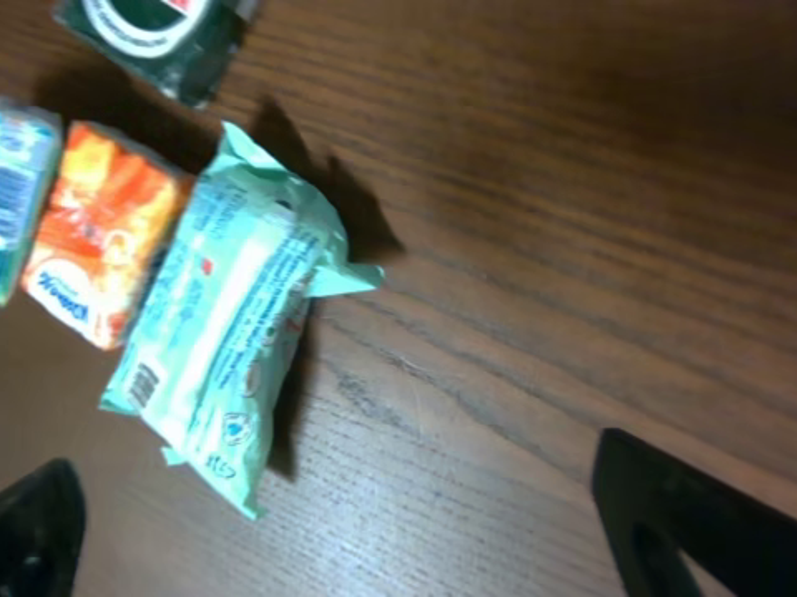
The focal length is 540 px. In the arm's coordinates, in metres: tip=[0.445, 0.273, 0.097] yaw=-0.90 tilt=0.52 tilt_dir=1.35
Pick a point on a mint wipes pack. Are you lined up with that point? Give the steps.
Mint wipes pack: at (254, 259)
Where the gripper would land: (421, 387)
Error right in the picture ≈ -0.048 m
Error up in the picture ≈ 0.044 m
Picture right, in the arm's axes = (cos(yaw), sin(yaw)) = (cos(-0.90), sin(-0.90)) = (0.622, -0.783)
Picture up, in the arm's axes = (-sin(yaw), cos(yaw)) = (0.783, 0.622)
Move = error right × picture right + error up × picture up = -0.048 × (0.622, -0.783) + 0.044 × (0.783, 0.622) = (0.005, 0.065) m
New position = tip + move = (0.445, 0.273) + (0.005, 0.065) = (0.450, 0.338) m
Length of the move = √(0.005² + 0.065²) = 0.065 m
Lined up (within 0.02 m)? 0.065 ≥ 0.02, so no
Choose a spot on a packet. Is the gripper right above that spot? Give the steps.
Packet: at (118, 198)
Where the gripper would land: (421, 387)
Error right in the picture ≈ -0.104 m
Error up in the picture ≈ 0.066 m
Picture right, in the arm's axes = (cos(yaw), sin(yaw)) = (cos(-0.90), sin(-0.90)) = (0.622, -0.783)
Picture up, in the arm's axes = (-sin(yaw), cos(yaw)) = (0.783, 0.622)
Move = error right × picture right + error up × picture up = -0.104 × (0.622, -0.783) + 0.066 × (0.783, 0.622) = (-0.013, 0.122) m
New position = tip + move = (0.445, 0.273) + (-0.013, 0.122) = (0.432, 0.395) m
Length of the move = √((-0.013)² + 0.122²) = 0.123 m
Lined up (within 0.02 m)? 0.123 ≥ 0.02, so no
